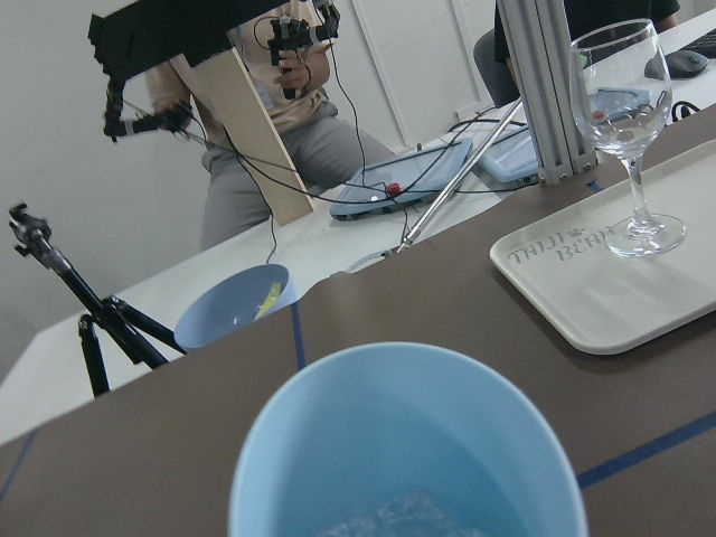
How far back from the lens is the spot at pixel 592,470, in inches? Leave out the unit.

13.4

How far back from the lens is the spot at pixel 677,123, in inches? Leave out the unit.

25.0

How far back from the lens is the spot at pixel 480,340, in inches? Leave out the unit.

20.7

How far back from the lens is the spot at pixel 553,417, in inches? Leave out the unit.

15.5

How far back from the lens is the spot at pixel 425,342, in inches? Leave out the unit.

22.8

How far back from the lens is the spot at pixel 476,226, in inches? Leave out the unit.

28.6

